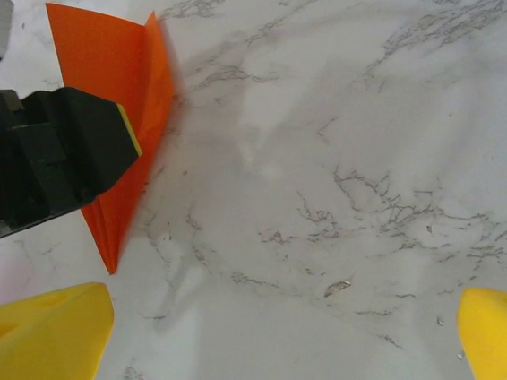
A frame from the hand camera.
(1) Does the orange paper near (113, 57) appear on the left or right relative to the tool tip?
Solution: Left
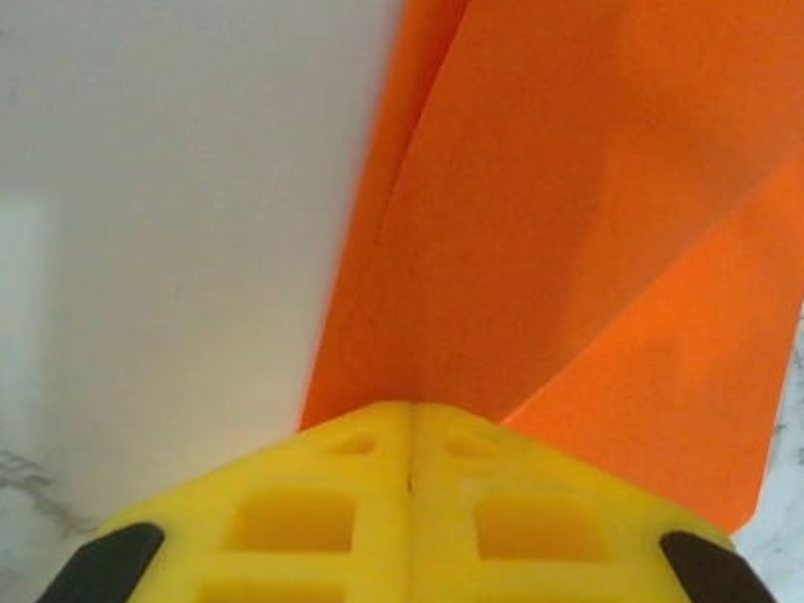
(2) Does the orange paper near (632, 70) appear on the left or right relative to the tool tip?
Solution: Right
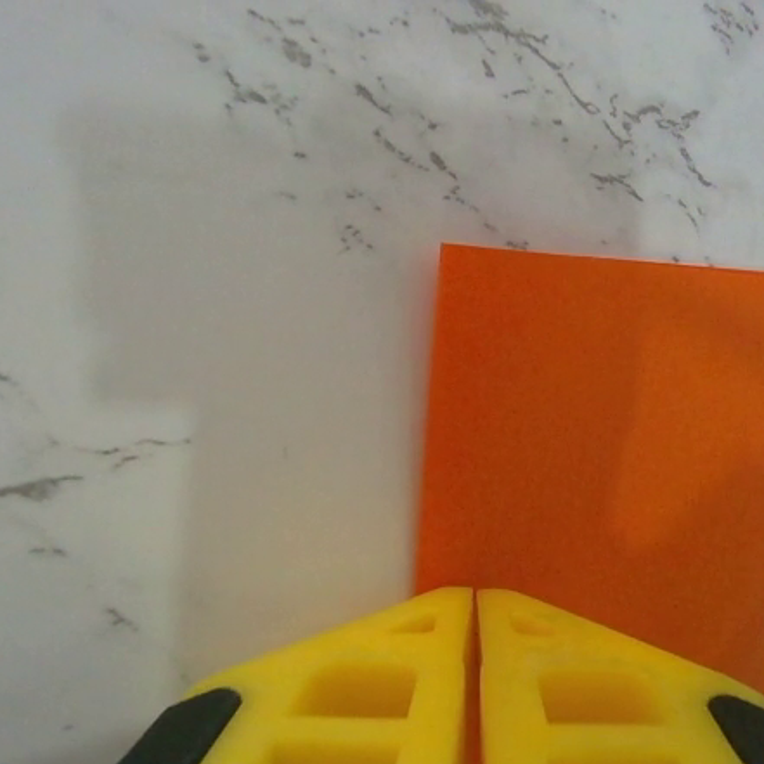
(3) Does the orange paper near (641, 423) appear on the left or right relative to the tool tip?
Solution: Right
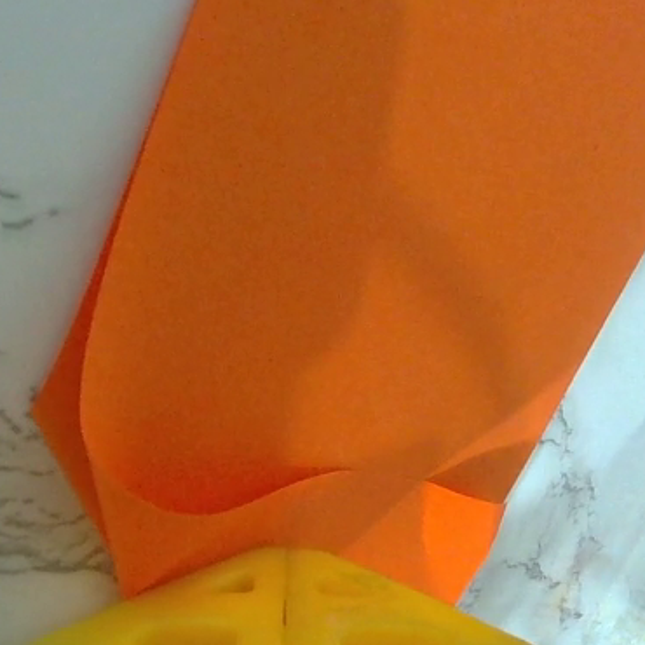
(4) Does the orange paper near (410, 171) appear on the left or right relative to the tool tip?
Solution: Right
